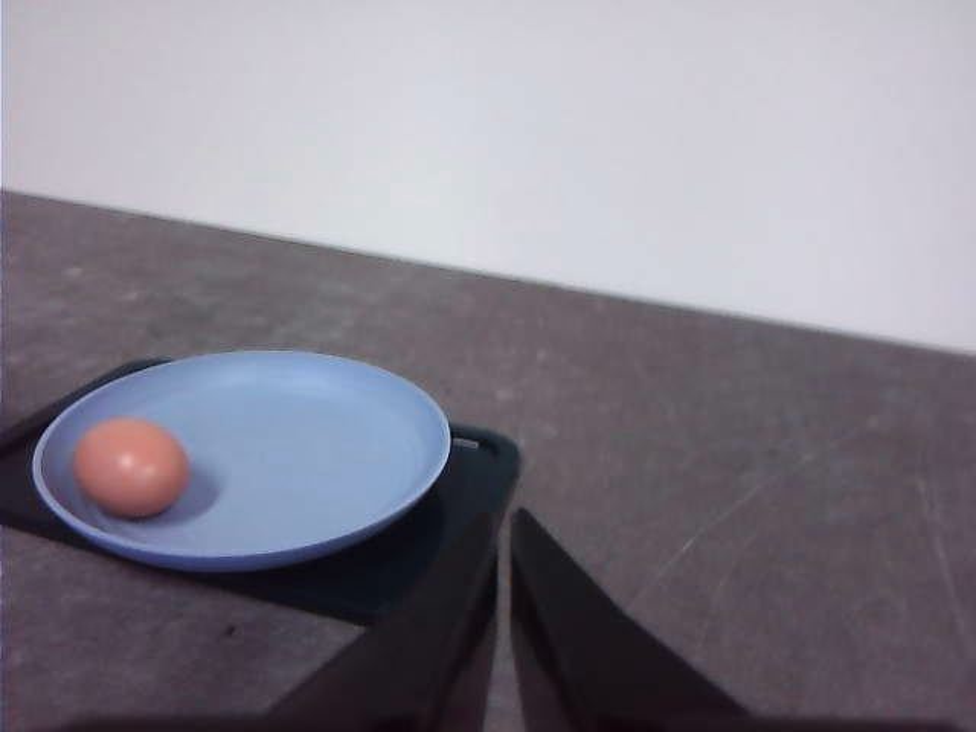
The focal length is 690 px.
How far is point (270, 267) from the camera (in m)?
0.69
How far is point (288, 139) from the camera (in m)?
0.74
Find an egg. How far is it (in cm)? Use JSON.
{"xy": [130, 465], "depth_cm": 30.4}
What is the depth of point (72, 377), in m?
0.45
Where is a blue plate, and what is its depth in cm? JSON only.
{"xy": [310, 449], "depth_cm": 39.1}
